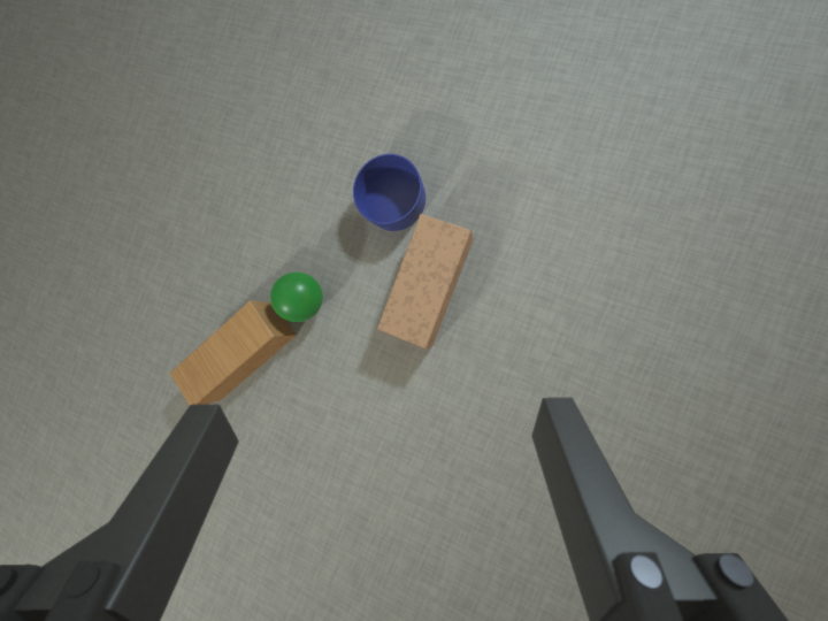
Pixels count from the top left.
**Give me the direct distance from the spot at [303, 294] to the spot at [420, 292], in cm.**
8.8 cm

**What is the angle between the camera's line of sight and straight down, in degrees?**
13°

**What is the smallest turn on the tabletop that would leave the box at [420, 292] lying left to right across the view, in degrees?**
69°

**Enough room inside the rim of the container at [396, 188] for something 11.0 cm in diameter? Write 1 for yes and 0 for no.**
0

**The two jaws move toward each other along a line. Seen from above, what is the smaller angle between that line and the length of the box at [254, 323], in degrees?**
37°

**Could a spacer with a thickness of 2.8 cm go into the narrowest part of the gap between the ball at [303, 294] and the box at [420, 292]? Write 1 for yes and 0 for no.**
1

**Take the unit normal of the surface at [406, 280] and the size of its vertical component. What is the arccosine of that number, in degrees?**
0°

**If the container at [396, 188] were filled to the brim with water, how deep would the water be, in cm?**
2.3 cm

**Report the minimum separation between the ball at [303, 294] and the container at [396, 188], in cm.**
6.2 cm

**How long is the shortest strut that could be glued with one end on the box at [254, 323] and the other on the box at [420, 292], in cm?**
8.1 cm

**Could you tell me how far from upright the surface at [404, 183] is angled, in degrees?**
90°

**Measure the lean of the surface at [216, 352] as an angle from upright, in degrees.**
90°

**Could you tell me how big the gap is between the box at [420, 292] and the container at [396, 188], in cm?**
0.8 cm

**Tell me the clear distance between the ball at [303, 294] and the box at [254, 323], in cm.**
0.8 cm

